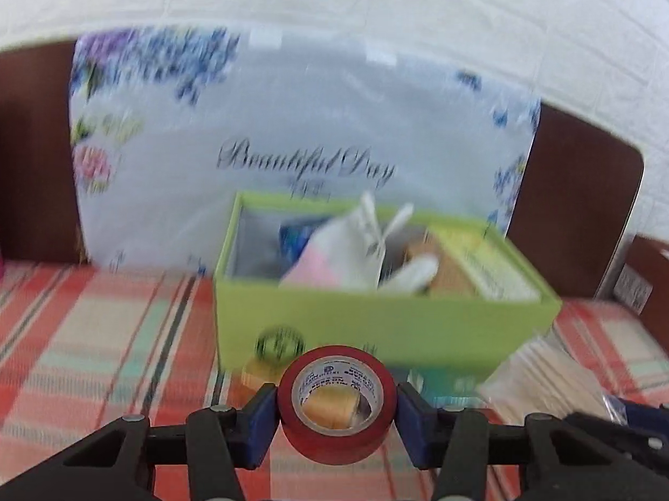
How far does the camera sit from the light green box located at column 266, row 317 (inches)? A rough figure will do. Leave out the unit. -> 11
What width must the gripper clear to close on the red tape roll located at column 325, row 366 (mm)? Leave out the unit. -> 40
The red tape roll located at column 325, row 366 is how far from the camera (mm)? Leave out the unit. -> 144
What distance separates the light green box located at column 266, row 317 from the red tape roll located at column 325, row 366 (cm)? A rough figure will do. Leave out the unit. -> 13
